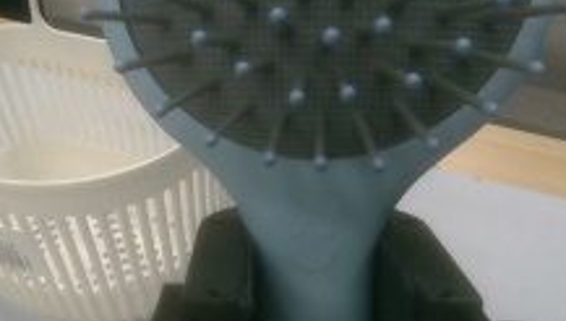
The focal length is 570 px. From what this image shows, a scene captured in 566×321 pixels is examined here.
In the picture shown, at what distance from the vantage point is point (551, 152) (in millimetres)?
439

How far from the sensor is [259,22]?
0.265ft

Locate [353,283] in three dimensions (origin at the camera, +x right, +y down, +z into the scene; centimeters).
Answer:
(1.1, 1.9, 8.8)

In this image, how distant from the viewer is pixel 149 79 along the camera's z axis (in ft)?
0.278

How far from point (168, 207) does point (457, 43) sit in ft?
0.583

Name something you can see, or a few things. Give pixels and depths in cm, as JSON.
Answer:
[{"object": "basket", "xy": [32, 202], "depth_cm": 21.2}, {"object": "brush", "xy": [319, 97], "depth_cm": 8.3}]

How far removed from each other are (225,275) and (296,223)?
0.046 ft

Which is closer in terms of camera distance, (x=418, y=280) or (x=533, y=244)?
(x=418, y=280)

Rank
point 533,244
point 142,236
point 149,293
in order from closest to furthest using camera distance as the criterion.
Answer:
point 142,236, point 149,293, point 533,244

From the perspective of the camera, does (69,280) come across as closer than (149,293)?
Yes

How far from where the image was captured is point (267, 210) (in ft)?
0.285

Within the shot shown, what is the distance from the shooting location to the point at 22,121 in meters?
0.334

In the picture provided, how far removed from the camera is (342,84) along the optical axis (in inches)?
3.20

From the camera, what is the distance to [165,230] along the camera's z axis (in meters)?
0.244

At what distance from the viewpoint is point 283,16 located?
0.080 meters

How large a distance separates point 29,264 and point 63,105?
4.85 inches

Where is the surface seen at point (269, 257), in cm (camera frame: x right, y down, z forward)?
(-0.2, 1.5, 8.8)

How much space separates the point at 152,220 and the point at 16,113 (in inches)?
5.87
